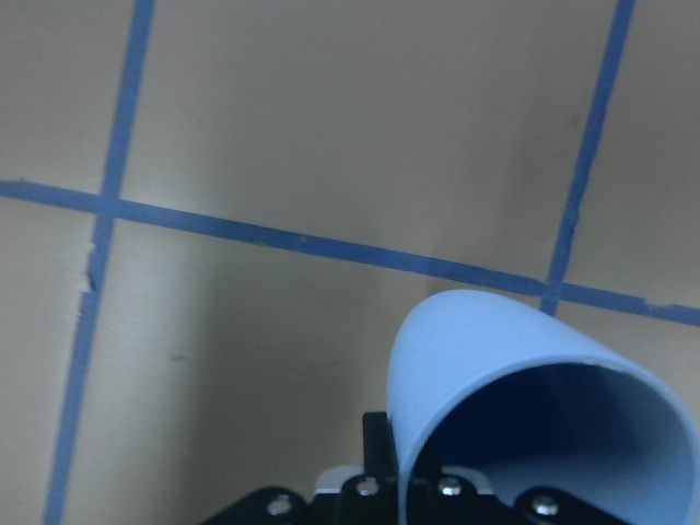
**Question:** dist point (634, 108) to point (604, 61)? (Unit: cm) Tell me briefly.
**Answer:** Estimated: 3.0 centimeters.

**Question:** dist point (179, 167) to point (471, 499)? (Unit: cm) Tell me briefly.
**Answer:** Estimated: 21.4 centimeters.

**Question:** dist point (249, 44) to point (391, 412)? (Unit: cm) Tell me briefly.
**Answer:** Estimated: 19.6 centimeters.

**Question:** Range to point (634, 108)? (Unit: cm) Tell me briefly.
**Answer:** 27.1 centimeters.

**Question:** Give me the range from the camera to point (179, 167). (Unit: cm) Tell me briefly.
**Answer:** Roughly 26.0 centimeters.

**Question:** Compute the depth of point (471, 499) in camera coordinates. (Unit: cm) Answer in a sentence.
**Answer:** It's 10.9 centimeters away.

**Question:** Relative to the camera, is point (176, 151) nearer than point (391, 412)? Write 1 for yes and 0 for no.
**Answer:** 0

